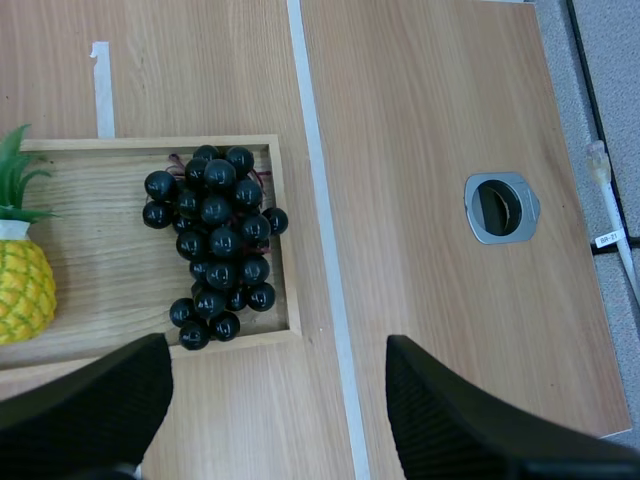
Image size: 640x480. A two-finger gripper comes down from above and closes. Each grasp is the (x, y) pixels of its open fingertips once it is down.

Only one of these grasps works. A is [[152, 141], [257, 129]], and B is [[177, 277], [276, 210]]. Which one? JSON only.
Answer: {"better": "B", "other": "misses"}

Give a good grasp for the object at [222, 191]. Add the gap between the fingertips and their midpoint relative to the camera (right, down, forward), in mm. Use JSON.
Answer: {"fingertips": [[172, 262], [278, 244]], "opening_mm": 75, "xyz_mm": [-68, 6, 276]}

